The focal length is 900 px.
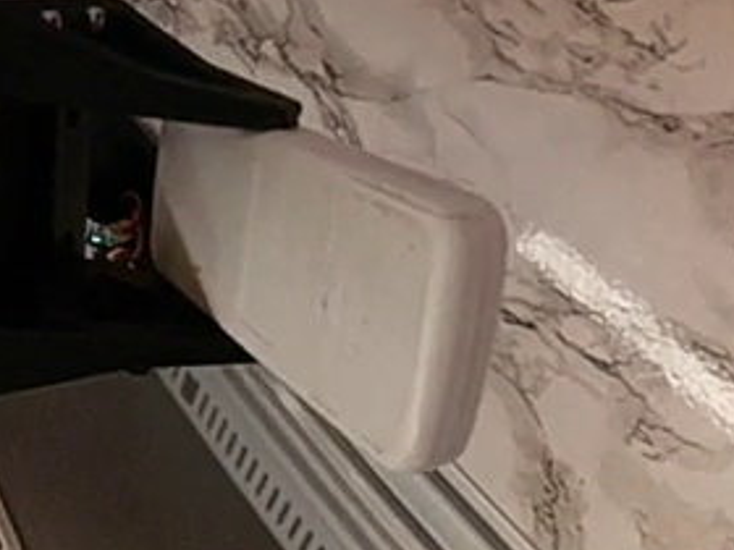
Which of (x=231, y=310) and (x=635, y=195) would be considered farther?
(x=635, y=195)

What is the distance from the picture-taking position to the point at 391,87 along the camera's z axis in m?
0.417

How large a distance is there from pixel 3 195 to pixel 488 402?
23.0 centimetres

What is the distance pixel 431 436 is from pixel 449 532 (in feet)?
0.866

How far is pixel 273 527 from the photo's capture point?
49.2 centimetres

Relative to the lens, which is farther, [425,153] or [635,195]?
[425,153]

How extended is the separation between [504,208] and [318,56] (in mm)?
141

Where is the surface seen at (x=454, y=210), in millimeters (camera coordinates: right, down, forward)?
(15, -11, 150)

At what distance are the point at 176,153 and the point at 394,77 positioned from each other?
0.678 ft

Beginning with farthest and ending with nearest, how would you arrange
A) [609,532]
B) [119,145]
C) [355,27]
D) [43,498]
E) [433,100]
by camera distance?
[43,498], [355,27], [433,100], [609,532], [119,145]

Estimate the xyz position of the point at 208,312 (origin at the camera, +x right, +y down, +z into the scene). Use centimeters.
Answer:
(-3.9, 1.0, 22.4)

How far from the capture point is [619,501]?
342mm

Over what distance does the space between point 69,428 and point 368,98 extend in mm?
389

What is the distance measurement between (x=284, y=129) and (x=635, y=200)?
0.591 feet

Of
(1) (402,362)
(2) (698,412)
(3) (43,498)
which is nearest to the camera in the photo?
(1) (402,362)

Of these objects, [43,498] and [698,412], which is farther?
[43,498]

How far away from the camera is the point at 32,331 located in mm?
211

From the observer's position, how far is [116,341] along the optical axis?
0.216 meters

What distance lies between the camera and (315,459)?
46.5cm

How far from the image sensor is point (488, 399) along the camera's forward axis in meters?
0.386

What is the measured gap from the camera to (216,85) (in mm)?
203

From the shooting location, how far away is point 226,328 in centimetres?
21.4

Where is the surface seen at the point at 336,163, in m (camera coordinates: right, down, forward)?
(-0.006, -0.022, 0.176)
